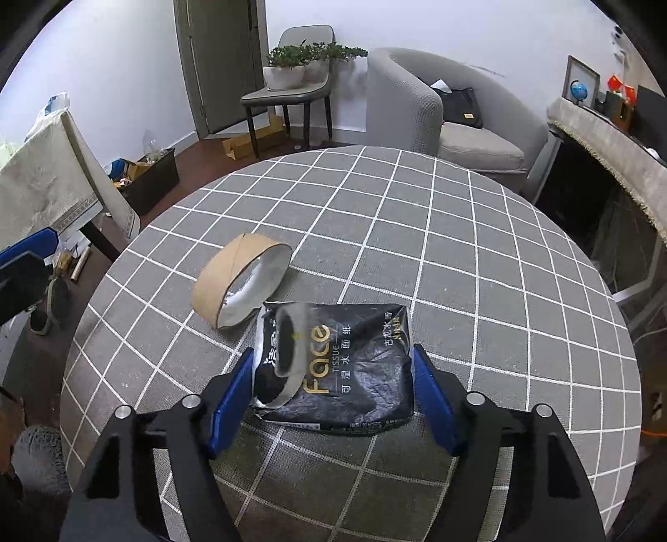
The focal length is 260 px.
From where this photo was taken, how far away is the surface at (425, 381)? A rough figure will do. Maybe 9 cm.
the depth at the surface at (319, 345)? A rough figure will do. The camera is 11 cm from the surface at (319, 345).
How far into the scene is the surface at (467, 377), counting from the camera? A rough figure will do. Close to 11 cm.
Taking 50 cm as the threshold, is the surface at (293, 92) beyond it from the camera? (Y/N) Y
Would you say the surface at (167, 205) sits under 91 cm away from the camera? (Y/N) N
